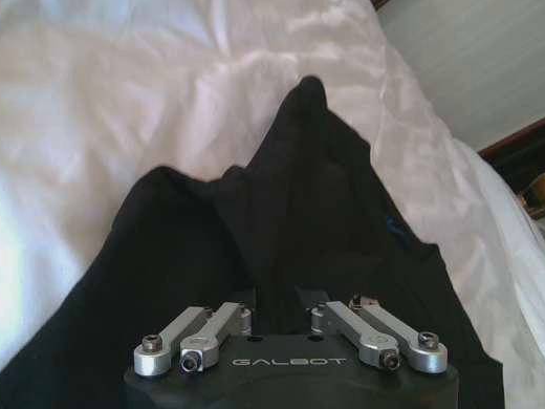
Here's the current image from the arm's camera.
Prompt: Quick one: depth of the white duvet seen at (75, 105), in centimeters?
Response: 21.9

Prompt: please estimate depth for the surface at (290, 1)
Measure in centimeters.
Response: 63.1

Prompt: distance camera the surface at (27, 34)
Measure in centimeters.
Response: 22.6

Prompt: Between the white duvet seen at (75, 105) and the surface at (40, 313), how far is it, in centimeters?
Response: 11.7

Prompt: camera to the surface at (208, 122) distance pls
Measure in centimeters.
Response: 29.9

Prompt: Is the surface at (456, 115) nearer the camera than the surface at (86, 197), or is it the reverse?
Response: surface at (86, 197)

